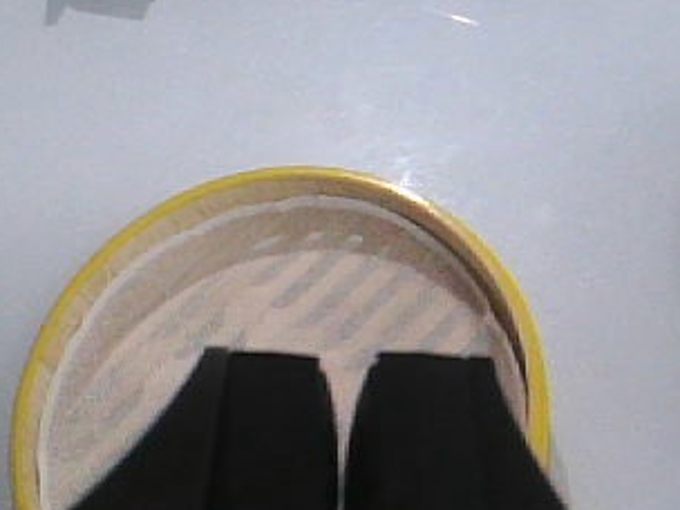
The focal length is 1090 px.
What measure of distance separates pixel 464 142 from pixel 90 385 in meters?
0.220

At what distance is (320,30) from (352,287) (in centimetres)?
16.9

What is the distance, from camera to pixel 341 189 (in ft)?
1.663

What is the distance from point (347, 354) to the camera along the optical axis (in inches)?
19.78

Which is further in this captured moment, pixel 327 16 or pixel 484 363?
pixel 327 16

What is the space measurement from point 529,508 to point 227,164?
501 mm

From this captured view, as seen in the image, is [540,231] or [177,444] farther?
[540,231]

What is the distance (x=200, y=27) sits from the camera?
62.1cm

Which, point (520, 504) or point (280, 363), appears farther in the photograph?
point (280, 363)

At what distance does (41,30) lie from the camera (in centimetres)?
63.8

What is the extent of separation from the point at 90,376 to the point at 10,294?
85 mm

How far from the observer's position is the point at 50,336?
486 mm

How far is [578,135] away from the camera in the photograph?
55.0 cm

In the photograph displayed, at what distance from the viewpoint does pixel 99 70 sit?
61.9 cm

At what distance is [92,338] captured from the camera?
514 mm

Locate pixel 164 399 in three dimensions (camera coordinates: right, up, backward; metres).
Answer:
(-0.080, -0.065, -0.506)

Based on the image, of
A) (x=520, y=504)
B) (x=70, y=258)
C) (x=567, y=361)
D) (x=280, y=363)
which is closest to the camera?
(x=520, y=504)

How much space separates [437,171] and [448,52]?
0.073m

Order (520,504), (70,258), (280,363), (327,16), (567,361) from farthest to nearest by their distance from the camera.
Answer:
(327,16)
(70,258)
(567,361)
(280,363)
(520,504)

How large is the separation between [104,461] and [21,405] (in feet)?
0.156

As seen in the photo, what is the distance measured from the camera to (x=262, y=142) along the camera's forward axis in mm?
583

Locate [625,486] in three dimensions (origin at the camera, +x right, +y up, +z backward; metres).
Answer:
(0.120, -0.097, -0.468)

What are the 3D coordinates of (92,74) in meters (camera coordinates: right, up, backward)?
(-0.140, 0.102, -0.618)
